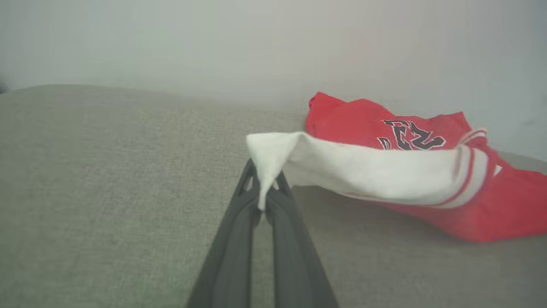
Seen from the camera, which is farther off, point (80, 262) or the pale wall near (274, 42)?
The pale wall near (274, 42)
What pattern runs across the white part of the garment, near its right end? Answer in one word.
Stripes
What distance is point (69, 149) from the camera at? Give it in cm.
19.1 cm
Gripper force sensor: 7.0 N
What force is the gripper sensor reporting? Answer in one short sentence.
The gripper force sensor reads 7.0 N.
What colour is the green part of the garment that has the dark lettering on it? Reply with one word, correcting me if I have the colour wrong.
Red
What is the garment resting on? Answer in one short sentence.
The garment is resting on a grey fabric surface.
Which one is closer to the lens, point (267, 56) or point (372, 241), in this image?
Point (372, 241)
